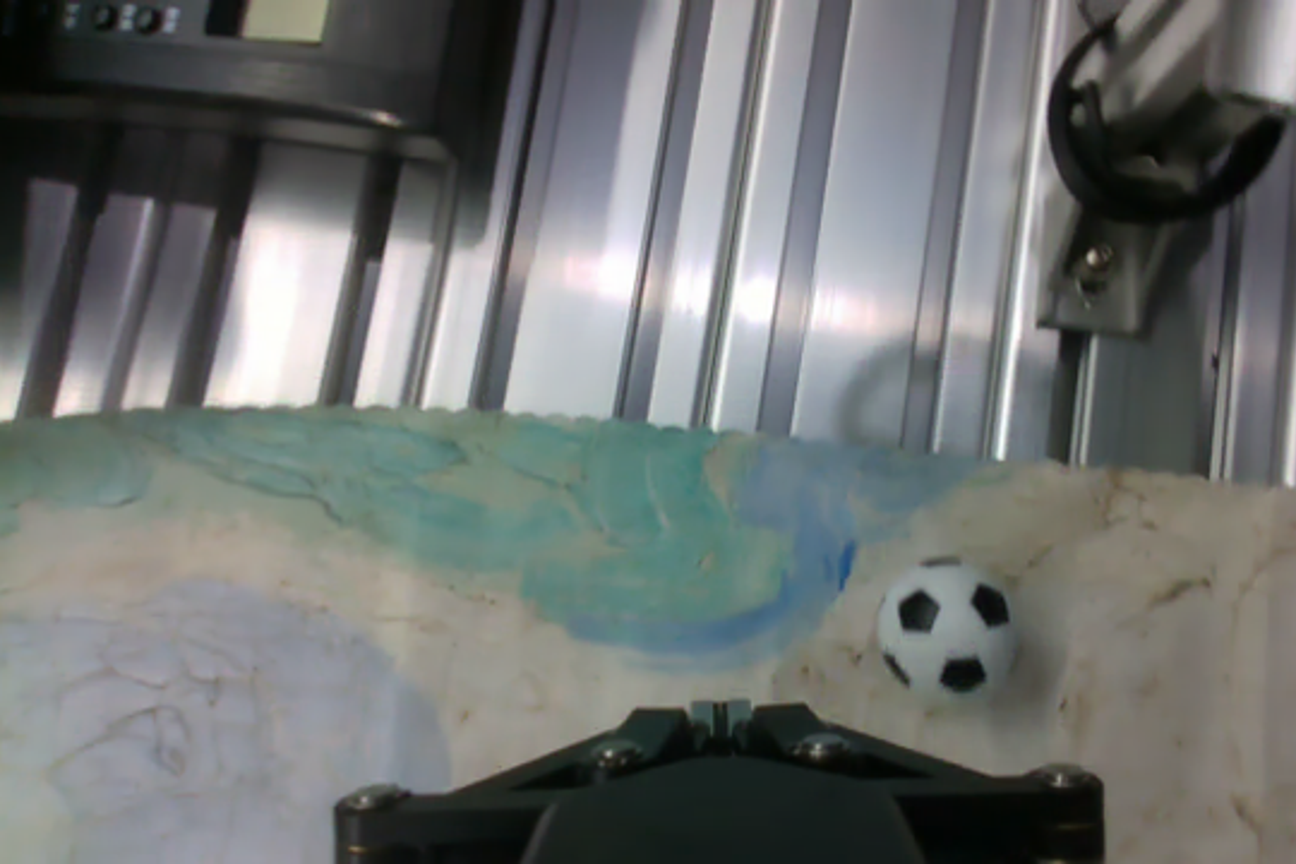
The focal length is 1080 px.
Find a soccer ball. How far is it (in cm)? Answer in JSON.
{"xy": [949, 637], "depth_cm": 25.5}
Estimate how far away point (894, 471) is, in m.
0.293
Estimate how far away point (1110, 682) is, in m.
0.285
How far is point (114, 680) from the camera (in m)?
0.279
